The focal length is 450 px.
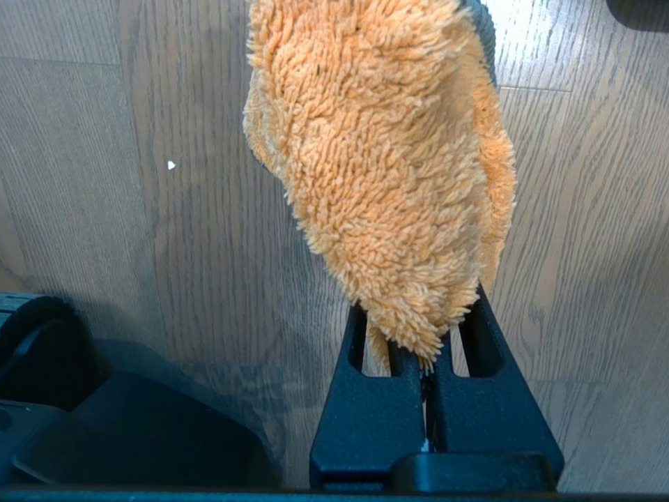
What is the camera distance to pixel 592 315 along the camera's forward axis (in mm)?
437

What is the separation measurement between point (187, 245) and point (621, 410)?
19.98 inches

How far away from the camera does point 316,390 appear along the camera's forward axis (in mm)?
513

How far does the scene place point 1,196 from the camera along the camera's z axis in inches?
17.53

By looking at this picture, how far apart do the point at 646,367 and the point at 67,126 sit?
0.618 meters

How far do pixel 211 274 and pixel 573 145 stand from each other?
14.18 inches

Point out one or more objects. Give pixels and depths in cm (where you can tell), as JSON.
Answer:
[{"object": "orange cloth", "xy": [379, 161]}, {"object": "floor", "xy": [623, 208], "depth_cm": 39.0}]

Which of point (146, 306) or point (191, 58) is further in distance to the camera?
point (146, 306)

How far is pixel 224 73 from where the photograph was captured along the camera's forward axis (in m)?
0.375

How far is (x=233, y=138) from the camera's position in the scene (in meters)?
0.398

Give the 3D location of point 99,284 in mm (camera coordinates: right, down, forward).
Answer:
(-239, 34, 478)

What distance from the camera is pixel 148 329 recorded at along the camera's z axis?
49.7 cm

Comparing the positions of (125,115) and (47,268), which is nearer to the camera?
(125,115)

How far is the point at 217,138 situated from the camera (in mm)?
400

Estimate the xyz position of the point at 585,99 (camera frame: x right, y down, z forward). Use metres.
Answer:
(0.208, -0.126, 0.355)

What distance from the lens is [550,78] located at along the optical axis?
0.351 m

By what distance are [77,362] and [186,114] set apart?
29.0cm
